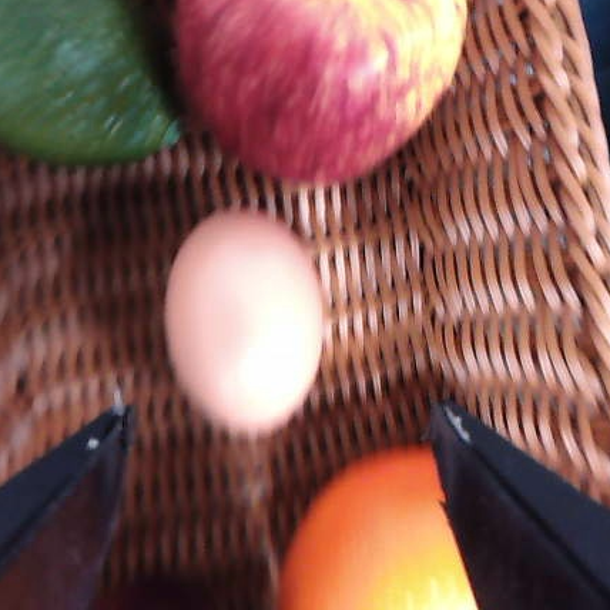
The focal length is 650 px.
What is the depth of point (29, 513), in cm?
8.6
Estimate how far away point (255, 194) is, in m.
0.203
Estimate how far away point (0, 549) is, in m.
0.078
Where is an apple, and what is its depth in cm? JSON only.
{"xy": [319, 33], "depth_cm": 13.3}
